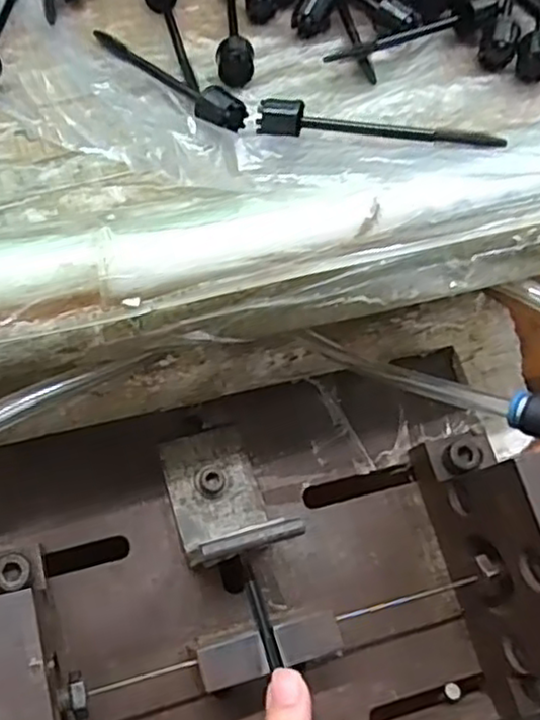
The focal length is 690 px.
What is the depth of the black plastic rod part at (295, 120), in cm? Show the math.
Endpoints: (257, 126), (504, 139)
Actual size ≈ 9.0 cm
Size in the image = √((504 − 257)² + (139 − 126)²) = 247 px
Depth = focal length × actual size / size in the image = 690 × 9.0 / 247 = 25.1 cm
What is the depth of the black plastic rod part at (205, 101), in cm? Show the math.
Endpoints: (97, 40), (247, 111)
Actual size ≈ 6.6 cm
Size in the image = √((247 − 97)² + (111 − 40)²) = 166 px
Depth = focal length × actual size / size in the image = 690 × 6.6 / 166 = 27.4 cm
